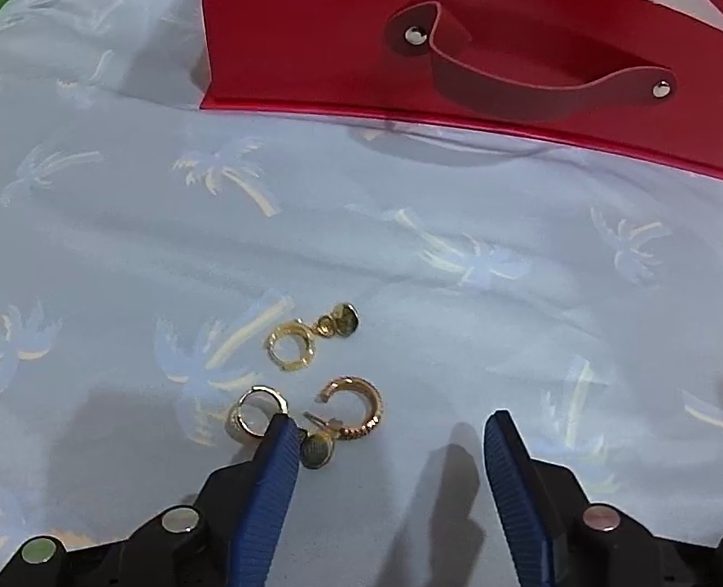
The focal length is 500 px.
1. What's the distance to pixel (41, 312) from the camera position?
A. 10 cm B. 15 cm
B.
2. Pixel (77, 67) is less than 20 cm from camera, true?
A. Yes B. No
B.
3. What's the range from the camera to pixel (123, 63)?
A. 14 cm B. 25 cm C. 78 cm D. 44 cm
B.
